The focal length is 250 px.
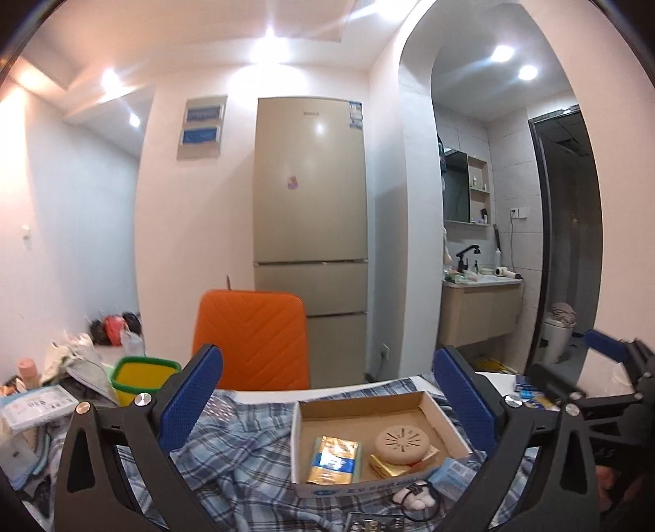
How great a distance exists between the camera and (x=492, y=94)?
1.32 metres

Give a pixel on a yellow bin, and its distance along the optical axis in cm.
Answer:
(141, 375), 36.0 cm

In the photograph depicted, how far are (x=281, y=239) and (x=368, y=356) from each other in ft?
3.82

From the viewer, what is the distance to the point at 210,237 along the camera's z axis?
1.46 m

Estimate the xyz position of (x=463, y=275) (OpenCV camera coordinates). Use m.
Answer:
(0.816, 0.014, 1.342)

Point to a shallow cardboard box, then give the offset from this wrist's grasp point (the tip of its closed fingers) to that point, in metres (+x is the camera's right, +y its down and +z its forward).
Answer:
(369, 413), offset (0.078, 0.220, 0.271)

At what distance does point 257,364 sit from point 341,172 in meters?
0.87

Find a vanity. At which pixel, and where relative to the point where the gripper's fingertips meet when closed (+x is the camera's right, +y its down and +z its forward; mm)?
[481, 311], offset (1008, 214, 1268)

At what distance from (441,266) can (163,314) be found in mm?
1793

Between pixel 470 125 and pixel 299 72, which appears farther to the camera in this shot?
pixel 470 125

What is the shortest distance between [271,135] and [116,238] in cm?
278.8

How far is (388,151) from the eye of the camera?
1397mm

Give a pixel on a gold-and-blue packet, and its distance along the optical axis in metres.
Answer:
(337,458), 0.271 metres

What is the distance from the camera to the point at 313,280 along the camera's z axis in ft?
3.63

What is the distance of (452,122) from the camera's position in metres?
1.71

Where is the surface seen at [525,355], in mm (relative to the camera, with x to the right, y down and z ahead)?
(1628, 667, 1493)

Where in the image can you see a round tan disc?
(403,444)

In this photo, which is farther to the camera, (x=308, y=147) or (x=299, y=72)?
(x=299, y=72)

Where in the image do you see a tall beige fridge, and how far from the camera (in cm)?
[309, 213], 107.2 cm

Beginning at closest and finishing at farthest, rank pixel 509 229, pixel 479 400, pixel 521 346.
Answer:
pixel 479 400, pixel 521 346, pixel 509 229

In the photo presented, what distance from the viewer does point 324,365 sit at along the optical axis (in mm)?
1160

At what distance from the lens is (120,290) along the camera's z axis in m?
2.44

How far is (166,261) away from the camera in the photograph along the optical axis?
4.648ft
